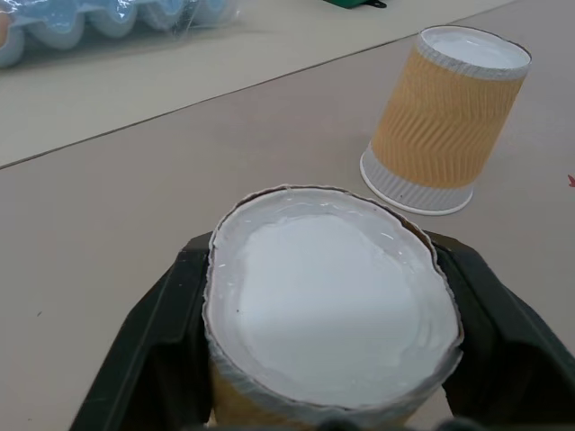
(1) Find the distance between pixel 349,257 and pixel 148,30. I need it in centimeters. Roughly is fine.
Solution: 33 cm.
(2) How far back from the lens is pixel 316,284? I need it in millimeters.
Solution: 70 mm.
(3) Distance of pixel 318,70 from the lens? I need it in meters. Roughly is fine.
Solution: 0.31 m.
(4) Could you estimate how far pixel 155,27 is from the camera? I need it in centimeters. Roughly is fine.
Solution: 31 cm.
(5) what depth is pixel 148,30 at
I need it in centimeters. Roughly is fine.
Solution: 32 cm.
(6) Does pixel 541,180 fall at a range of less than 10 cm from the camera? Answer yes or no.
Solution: No.
